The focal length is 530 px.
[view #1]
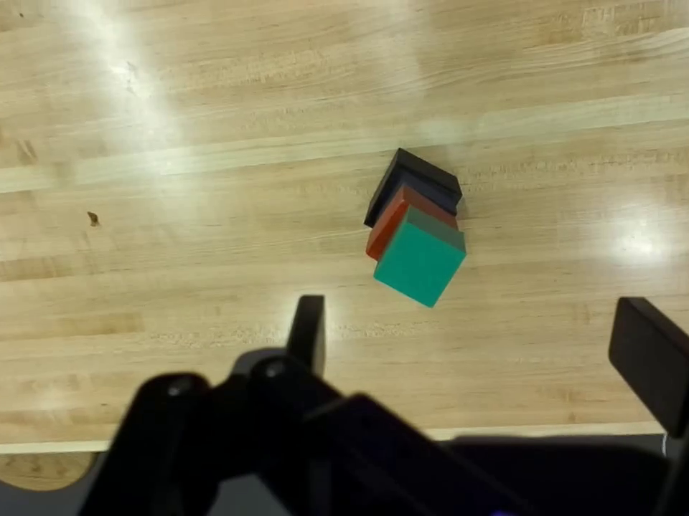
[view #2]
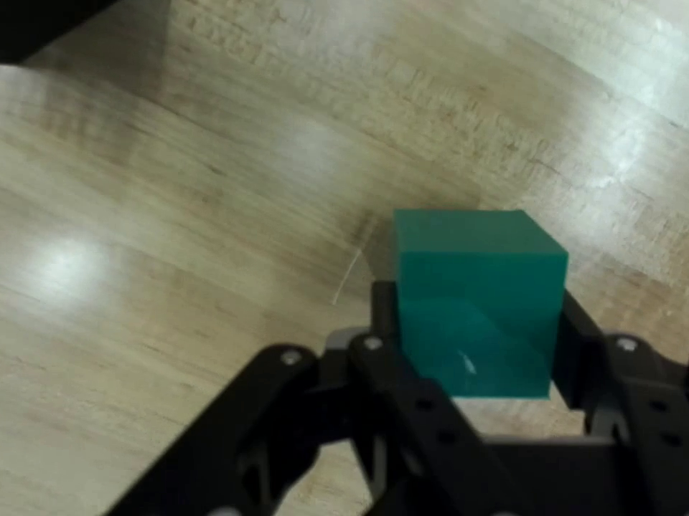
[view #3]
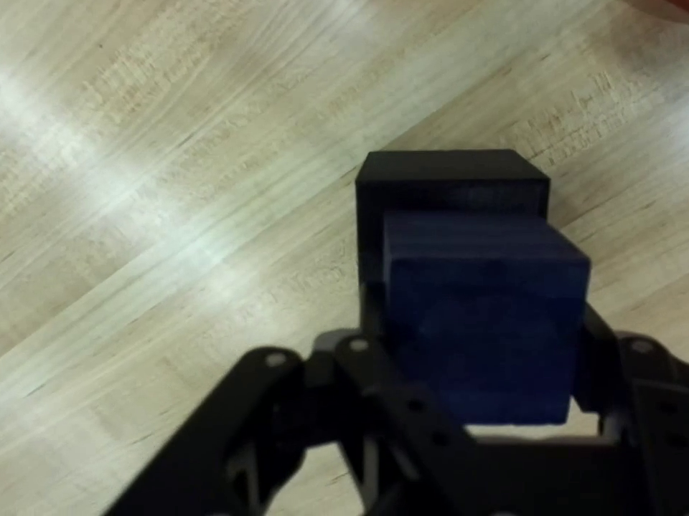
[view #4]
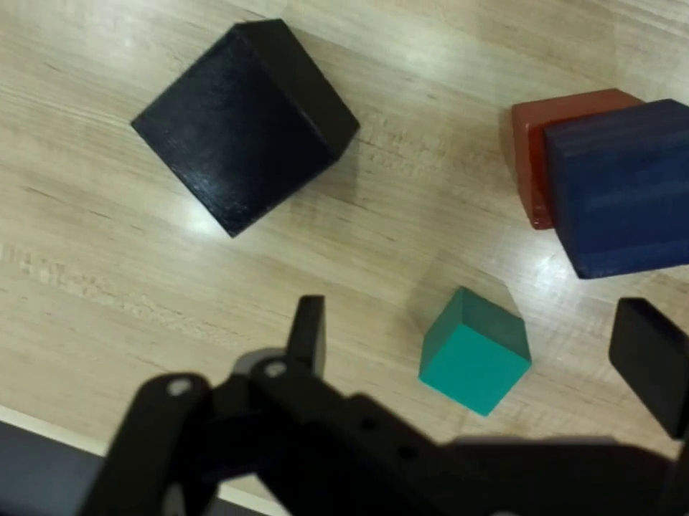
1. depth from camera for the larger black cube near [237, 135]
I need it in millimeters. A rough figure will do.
approximately 222 mm
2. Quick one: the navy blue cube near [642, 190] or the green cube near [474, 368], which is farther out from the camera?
the green cube
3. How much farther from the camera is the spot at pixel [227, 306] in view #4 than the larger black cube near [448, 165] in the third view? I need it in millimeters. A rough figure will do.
149 mm
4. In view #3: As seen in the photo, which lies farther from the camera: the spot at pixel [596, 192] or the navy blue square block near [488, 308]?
the spot at pixel [596, 192]
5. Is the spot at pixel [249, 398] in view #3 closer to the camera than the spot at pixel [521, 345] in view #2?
yes
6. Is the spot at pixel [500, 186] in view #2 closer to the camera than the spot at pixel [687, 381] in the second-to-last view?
no
